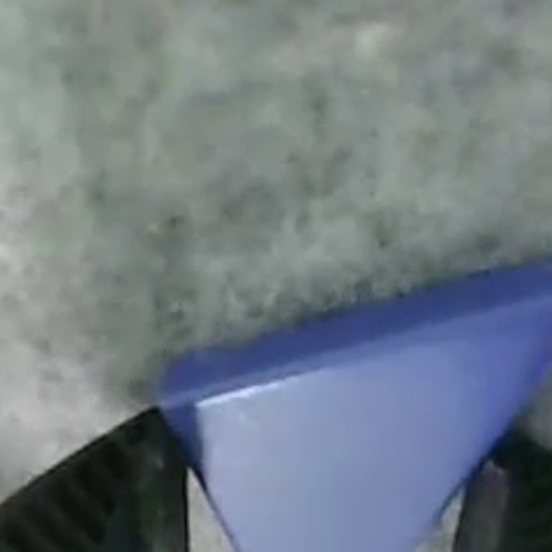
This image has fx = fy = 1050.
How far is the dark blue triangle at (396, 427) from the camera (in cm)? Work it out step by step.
True size ≈ 2.6 cm
Edges: (271, 333), (468, 482)
Apparent size = √((468 − 271)² + (482 − 333)²) = 247 px
Depth = focal length × true size ÷ apparent size = 1050 × 2.6 ÷ 247 = 11.1 cm
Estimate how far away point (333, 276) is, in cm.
11.1
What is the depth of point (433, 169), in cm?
10.4
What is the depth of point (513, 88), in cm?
9.9
